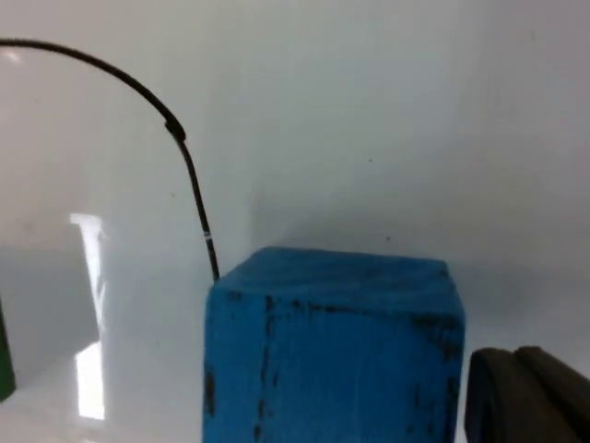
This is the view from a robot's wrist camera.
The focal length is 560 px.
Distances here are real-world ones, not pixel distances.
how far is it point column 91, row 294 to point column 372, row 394 10.2 centimeters
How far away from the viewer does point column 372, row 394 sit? 10.1 centimeters
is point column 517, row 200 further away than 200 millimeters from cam no
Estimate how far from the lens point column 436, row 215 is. 14.6 centimeters
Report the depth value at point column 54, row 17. 16.0 centimeters
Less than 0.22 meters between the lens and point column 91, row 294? yes
